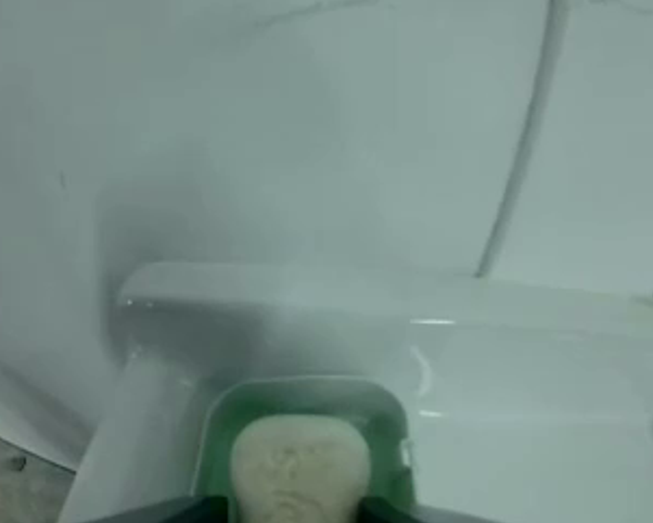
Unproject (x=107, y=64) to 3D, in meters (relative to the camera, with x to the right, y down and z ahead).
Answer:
(-0.083, -0.084, 0.110)

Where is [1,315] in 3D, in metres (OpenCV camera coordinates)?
(-0.307, 0.035, 0.222)

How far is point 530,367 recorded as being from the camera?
0.134 metres

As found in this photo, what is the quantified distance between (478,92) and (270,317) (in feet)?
0.381

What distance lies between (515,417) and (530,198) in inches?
3.79

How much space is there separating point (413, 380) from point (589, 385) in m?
0.095

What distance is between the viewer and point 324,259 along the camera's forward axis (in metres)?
0.154

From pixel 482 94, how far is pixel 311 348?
0.116 meters

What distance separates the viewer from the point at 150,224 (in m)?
0.153

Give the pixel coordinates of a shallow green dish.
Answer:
(300, 406)

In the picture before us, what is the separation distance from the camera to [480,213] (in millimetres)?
132

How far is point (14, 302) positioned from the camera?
8.13 inches

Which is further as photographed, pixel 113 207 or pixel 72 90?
pixel 113 207

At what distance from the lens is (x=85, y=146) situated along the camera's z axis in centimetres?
13.0

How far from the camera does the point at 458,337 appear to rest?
5.29 inches

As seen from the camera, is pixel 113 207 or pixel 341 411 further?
pixel 113 207

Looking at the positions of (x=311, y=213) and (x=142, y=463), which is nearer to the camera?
(x=142, y=463)

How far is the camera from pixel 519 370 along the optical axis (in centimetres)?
13.4
